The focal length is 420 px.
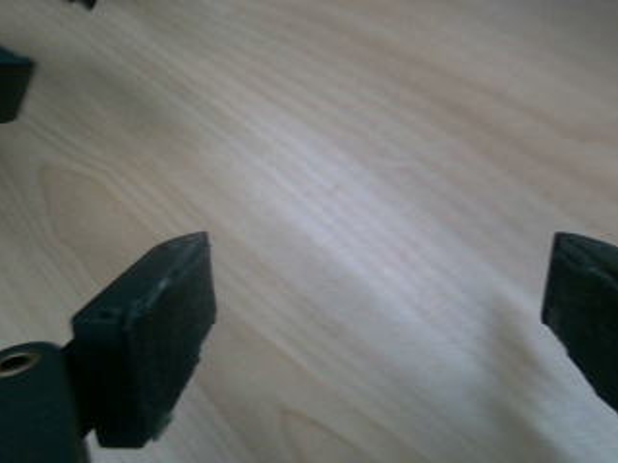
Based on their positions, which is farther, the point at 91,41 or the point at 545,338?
the point at 91,41

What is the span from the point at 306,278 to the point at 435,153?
61 mm

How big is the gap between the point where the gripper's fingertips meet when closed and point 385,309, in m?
0.020

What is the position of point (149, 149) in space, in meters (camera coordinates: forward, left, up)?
(0.161, 0.058, 0.030)

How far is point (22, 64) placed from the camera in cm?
10.0

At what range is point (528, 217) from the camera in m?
0.126

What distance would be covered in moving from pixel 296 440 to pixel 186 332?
0.051 metres

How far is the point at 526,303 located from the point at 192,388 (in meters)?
0.098

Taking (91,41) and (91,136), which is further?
(91,41)

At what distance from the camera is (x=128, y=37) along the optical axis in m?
0.190

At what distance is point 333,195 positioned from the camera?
0.459ft

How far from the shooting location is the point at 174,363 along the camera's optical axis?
0.248 ft

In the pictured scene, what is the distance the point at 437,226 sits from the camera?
0.129 m

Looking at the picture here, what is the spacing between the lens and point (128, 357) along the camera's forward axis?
65 millimetres

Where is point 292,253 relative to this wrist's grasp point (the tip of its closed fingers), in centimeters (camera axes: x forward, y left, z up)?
(2.2, 2.3, -0.1)

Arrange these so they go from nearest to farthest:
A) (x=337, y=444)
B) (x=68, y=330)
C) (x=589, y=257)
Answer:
(x=589, y=257) → (x=337, y=444) → (x=68, y=330)

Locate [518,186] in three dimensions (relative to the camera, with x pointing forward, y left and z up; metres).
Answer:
(0.130, -0.068, 0.015)

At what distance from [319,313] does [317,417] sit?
28 millimetres

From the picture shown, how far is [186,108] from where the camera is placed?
0.546 feet

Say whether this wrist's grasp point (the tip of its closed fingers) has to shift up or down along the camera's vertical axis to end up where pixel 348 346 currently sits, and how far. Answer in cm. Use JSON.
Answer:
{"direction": "down", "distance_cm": 2.6}

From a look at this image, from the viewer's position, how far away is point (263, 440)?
11.2cm

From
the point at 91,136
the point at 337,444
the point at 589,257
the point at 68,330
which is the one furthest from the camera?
the point at 91,136

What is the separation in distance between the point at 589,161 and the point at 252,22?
0.144 m

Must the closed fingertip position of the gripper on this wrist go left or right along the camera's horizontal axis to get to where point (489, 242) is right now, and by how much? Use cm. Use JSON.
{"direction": "right", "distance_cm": 3.7}

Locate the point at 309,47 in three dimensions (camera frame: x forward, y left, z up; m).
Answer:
(0.171, -0.001, 0.075)

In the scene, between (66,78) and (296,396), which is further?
(66,78)

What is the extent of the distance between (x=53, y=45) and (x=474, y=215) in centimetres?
19.4
